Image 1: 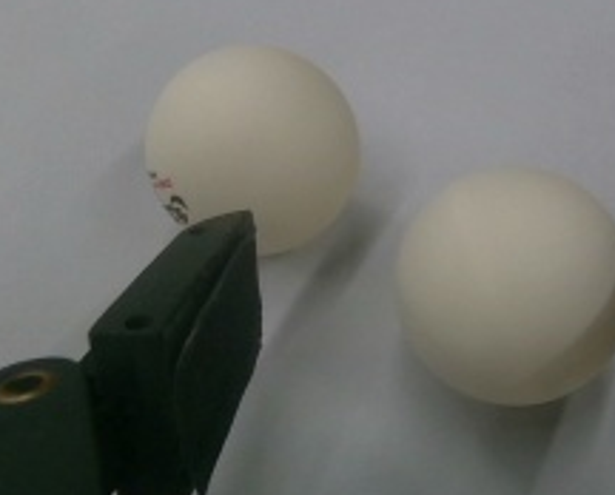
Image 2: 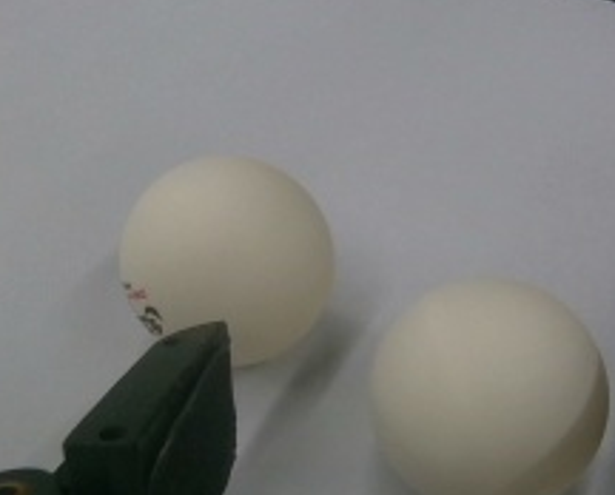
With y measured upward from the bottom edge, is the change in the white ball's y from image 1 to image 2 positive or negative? negative
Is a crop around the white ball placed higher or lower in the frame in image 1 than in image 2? higher
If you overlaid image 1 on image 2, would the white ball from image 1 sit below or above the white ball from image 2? above
